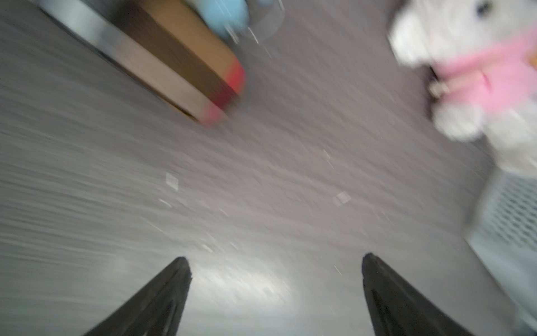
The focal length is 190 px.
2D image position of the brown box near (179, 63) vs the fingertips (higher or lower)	higher
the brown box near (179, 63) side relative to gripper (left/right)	left
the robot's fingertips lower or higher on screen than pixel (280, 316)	higher
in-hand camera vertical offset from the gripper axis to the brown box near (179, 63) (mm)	87 up
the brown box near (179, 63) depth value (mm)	132
